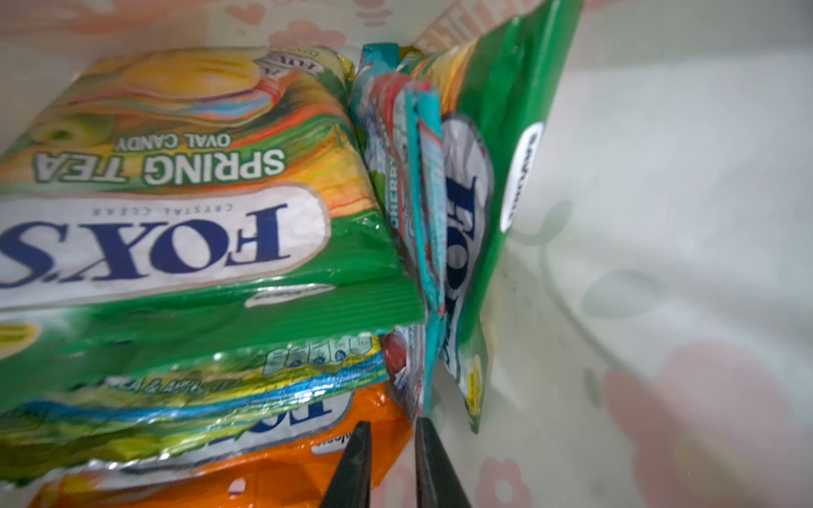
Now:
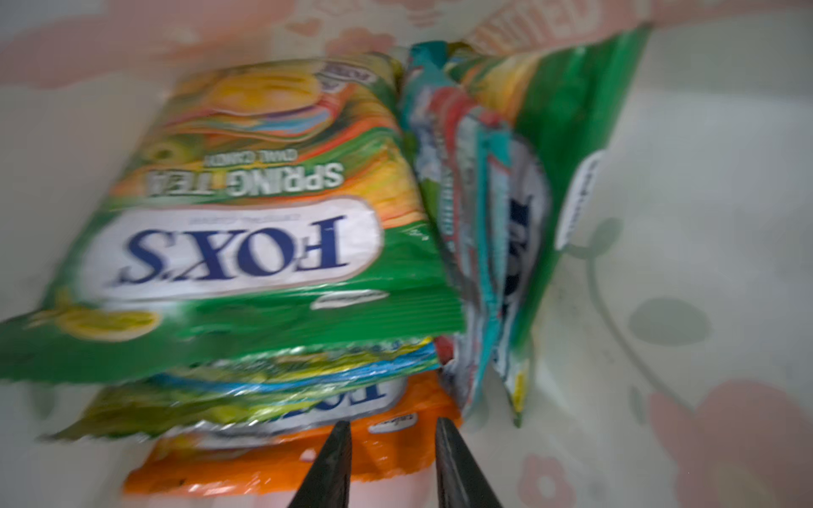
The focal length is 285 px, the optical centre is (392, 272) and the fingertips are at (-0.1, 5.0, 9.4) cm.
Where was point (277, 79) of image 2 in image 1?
[210, 62]
